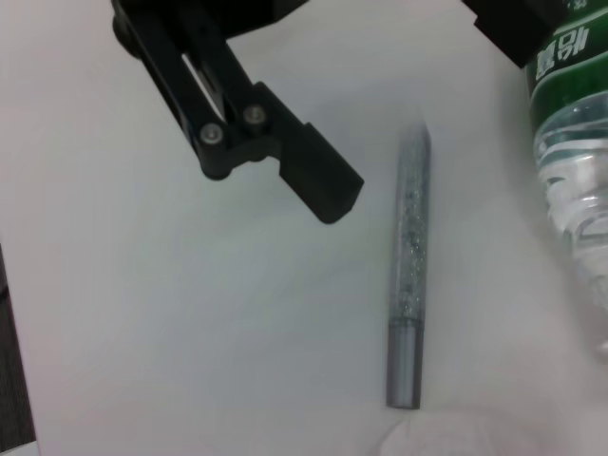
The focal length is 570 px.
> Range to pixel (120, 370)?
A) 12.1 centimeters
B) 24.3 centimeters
B) 24.3 centimeters
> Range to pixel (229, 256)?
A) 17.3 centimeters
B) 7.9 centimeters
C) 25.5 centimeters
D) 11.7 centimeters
C) 25.5 centimeters
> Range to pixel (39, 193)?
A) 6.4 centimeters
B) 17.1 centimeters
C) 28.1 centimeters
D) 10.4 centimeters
C) 28.1 centimeters
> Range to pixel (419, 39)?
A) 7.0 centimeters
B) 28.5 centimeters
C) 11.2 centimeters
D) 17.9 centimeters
B) 28.5 centimeters
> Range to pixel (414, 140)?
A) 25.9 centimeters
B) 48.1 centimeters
A) 25.9 centimeters
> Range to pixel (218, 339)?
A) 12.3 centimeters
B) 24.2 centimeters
B) 24.2 centimeters
